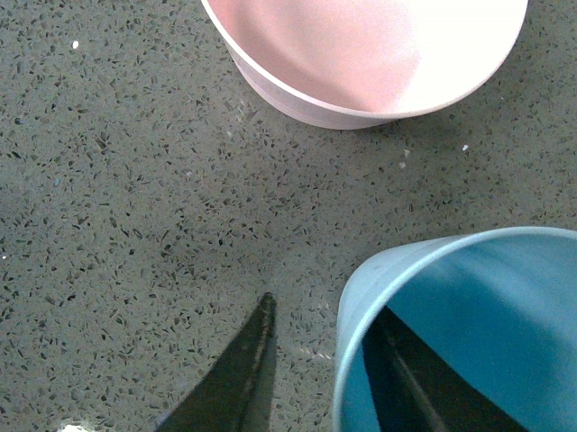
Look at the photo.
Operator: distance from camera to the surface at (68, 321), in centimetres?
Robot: 12.9 centimetres
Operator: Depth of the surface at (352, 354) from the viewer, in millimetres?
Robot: 64 millimetres
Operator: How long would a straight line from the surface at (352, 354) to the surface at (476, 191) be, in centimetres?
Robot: 12.4 centimetres
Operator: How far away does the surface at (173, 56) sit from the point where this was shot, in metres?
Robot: 0.145 metres
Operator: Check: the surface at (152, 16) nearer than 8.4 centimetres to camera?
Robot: no
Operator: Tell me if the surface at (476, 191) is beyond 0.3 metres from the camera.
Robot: no
